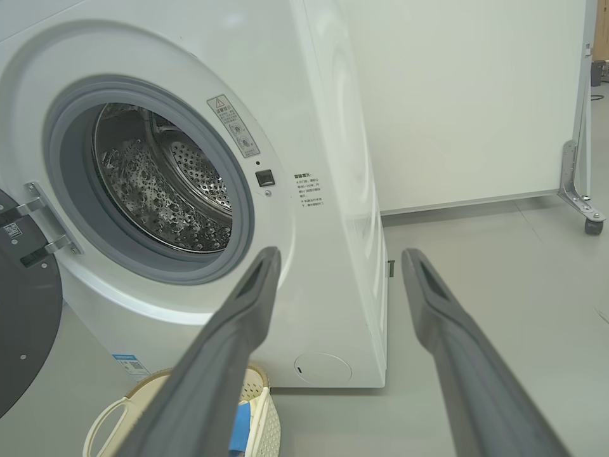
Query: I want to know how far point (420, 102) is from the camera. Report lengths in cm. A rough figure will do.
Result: 82
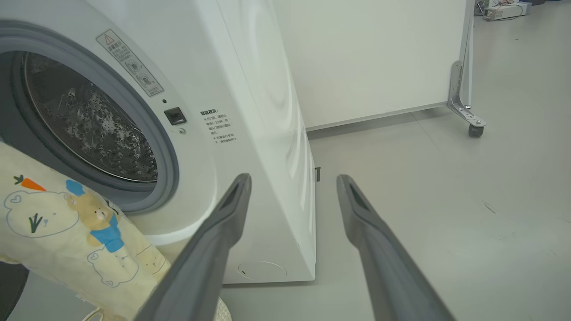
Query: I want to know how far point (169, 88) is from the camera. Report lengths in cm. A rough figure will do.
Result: 25
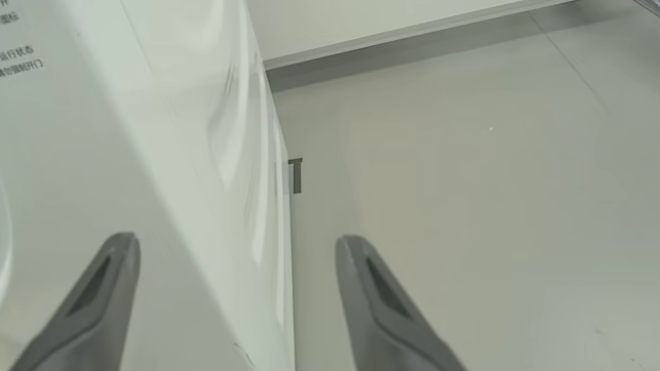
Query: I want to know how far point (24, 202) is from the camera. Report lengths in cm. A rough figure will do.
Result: 22
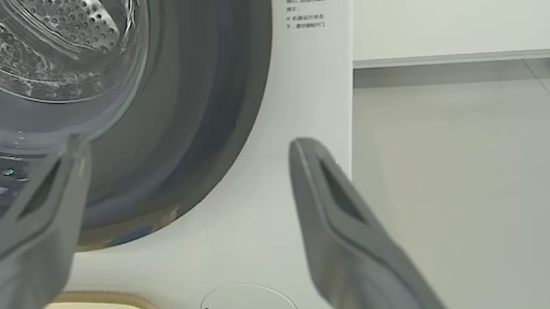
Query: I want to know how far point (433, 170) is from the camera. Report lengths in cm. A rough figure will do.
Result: 88
